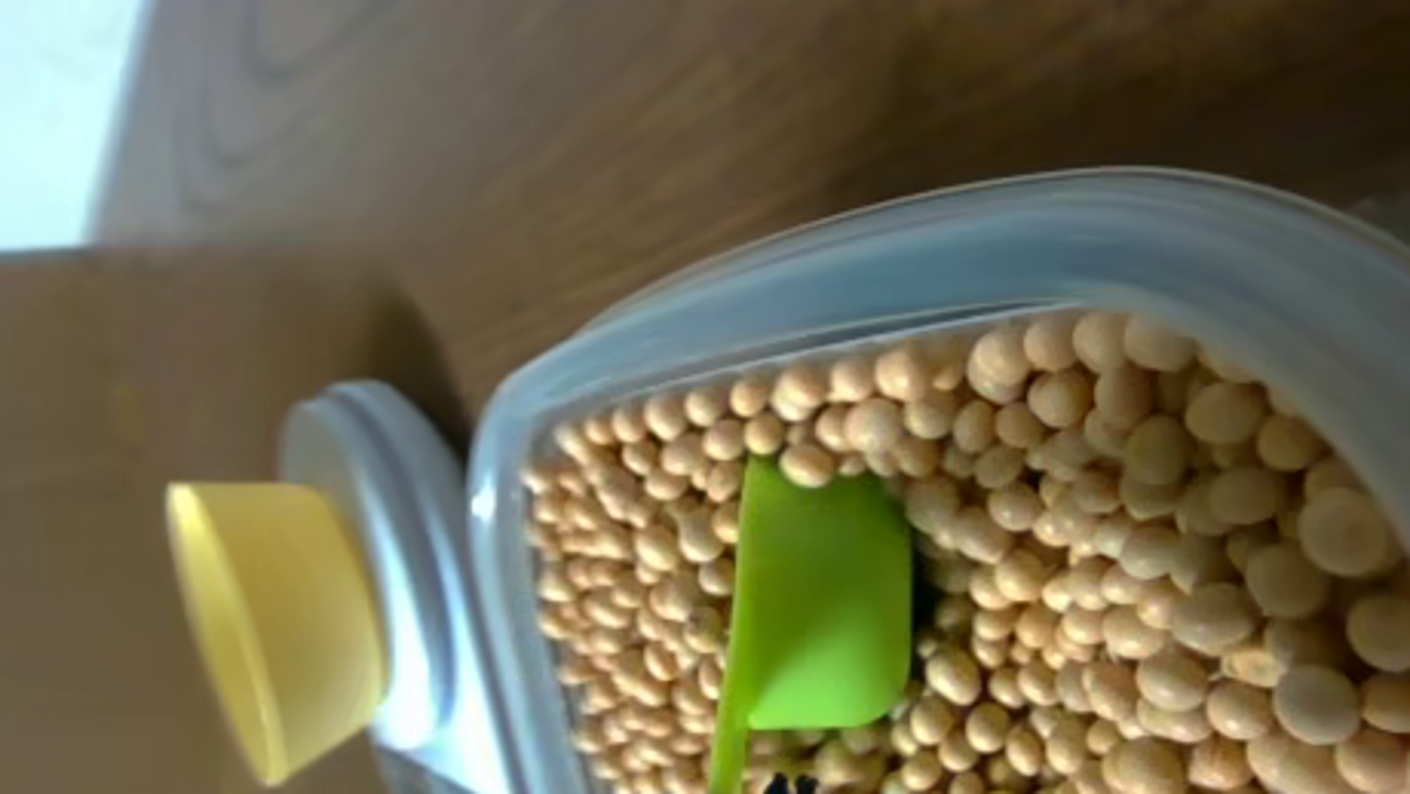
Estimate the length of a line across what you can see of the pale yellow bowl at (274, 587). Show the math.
Actual span ~ 10.0 cm
Opposite edges: (241, 485), (329, 750)
Apparent span = sqrt((329 - 241)**2 + (750 - 485)**2) = 279 px
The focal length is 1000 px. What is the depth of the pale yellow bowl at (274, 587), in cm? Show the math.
Depth = focal length * actual span / apparent span = 1000 * 10.0 / 279 = 35.8 cm
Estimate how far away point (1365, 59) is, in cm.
12.0
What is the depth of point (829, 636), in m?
0.127
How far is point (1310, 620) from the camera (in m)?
0.090
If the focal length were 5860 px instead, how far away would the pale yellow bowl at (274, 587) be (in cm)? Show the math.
Depth = focal length * actual span / apparent span = 5860 * 10.0 / 279 = 210.0 cm
